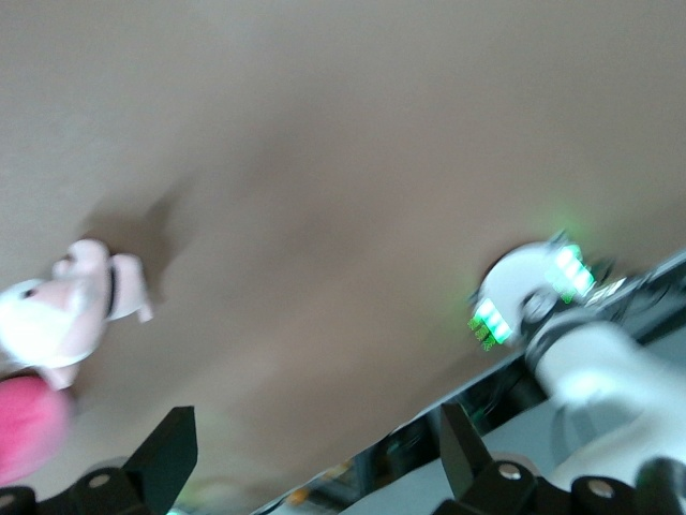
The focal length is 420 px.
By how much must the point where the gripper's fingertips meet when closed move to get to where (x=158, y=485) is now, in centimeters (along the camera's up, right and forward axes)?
(-0.5, -4.3, -4.6)

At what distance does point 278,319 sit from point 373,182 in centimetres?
28.4

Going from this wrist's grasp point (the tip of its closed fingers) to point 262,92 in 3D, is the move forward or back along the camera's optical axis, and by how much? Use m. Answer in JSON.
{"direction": "forward", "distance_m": 0.330}

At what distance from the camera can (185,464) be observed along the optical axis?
13.9 centimetres

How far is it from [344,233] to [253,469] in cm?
64.7

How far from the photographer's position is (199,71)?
18.63 inches

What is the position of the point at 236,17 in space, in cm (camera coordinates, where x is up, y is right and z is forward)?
(26.3, -11.9, 44.8)

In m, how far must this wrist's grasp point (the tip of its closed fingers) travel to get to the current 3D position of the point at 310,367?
0.628

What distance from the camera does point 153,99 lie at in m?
0.483

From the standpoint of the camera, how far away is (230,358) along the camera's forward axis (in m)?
0.738

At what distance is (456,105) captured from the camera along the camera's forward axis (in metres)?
0.531

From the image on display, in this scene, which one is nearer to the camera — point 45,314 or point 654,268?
point 45,314

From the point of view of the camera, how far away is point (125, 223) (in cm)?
56.8

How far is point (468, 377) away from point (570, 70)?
1.905 ft

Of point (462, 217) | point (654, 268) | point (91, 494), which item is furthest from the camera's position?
point (654, 268)

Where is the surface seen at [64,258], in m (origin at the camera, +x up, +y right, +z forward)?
(0.002, -0.398, 0.583)

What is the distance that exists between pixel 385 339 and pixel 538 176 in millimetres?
372

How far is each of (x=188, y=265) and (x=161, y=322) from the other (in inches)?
4.92

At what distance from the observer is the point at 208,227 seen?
0.586m

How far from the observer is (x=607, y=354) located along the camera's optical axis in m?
0.501

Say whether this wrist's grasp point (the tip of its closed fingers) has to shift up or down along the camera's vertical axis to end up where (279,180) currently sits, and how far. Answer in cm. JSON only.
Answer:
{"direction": "up", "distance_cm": 16.6}

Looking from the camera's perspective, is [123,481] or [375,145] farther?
[375,145]

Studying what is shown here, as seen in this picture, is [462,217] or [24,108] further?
[462,217]

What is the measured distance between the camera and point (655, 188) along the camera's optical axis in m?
0.638

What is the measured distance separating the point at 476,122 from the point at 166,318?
55.2cm

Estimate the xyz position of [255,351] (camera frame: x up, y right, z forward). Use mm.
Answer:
(-163, -159, 733)

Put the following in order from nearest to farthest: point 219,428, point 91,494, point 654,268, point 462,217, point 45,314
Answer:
1. point 91,494
2. point 45,314
3. point 462,217
4. point 654,268
5. point 219,428
